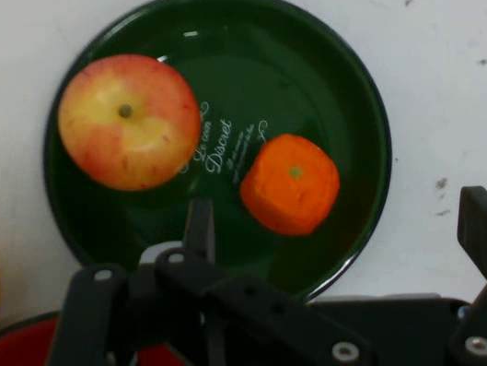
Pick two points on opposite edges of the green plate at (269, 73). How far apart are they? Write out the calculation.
True size ≈ 21.5 cm
Opposite edges: (51, 109), (389, 163)
Size in the image = √((389 - 51)² + (163 - 109)²) = 342 px
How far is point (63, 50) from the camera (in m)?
0.402
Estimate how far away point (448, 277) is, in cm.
37.1
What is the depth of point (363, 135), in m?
0.372
